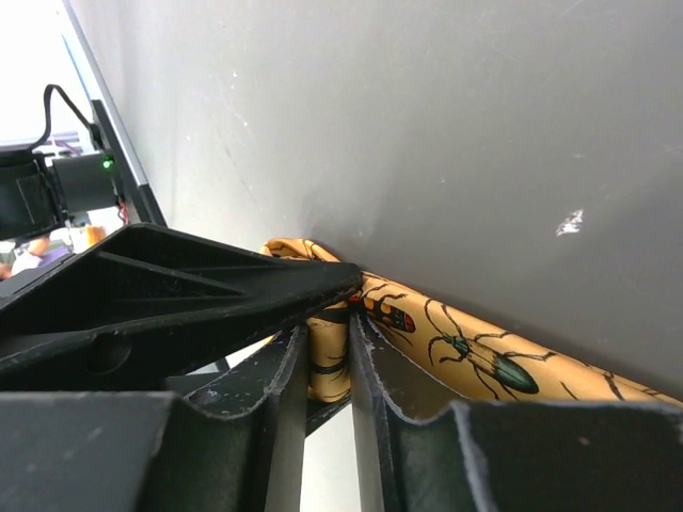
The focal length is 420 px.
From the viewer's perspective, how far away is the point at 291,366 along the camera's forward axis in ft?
0.306

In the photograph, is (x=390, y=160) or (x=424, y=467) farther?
(x=390, y=160)

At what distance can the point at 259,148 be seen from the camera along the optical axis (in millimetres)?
179

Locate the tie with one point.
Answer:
(471, 354)

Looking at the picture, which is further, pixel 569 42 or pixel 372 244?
pixel 372 244

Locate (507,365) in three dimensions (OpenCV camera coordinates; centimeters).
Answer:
(3.5, 2.2, 8.7)

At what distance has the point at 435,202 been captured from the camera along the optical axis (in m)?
0.104

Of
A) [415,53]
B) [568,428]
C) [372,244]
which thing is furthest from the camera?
[372,244]

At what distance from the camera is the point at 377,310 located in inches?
4.89

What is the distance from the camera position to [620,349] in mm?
76

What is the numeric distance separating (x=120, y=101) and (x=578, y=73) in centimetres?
45.6

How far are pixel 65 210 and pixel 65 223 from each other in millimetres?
14

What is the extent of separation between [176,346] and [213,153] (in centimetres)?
15.2

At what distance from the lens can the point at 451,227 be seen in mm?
102

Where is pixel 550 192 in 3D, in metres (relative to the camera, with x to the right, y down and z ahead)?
(0.039, -0.013, 0.079)

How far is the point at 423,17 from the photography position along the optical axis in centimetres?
9.1

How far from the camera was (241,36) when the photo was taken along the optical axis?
16.4 cm

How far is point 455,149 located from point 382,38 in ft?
0.115
